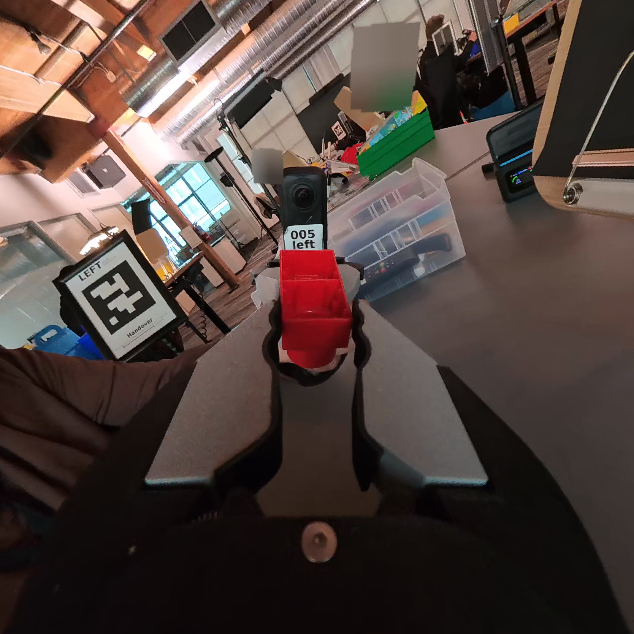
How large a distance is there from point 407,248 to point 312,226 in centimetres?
14.0

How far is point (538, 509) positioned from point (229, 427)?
0.066 m

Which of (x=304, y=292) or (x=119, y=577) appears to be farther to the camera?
(x=304, y=292)

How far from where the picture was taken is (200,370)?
0.297 ft

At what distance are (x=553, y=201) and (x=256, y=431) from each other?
0.265 metres

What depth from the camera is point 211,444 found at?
0.068m

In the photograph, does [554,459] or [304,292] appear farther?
[554,459]

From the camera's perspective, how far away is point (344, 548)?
4.7 centimetres

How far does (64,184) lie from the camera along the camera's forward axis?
4856 millimetres

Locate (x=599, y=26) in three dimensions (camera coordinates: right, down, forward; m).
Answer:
(0.166, -0.169, 0.188)

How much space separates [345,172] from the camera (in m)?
1.496

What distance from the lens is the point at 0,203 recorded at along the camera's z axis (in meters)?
3.873

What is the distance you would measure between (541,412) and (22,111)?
5692 millimetres

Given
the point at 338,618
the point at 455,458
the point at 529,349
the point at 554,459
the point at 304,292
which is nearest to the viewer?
the point at 338,618

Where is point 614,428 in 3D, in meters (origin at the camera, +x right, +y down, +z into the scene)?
(0.160, 0.061, 0.162)

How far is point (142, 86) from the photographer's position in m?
3.858

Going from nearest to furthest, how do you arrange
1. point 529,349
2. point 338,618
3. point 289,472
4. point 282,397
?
point 338,618, point 529,349, point 289,472, point 282,397

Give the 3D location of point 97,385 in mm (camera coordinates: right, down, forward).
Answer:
(-322, 102, 445)

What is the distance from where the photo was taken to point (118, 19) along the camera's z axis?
3.486 m

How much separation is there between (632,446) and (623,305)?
0.364 ft

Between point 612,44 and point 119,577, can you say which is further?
point 612,44

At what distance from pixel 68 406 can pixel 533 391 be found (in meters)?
0.543

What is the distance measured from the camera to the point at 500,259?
339mm
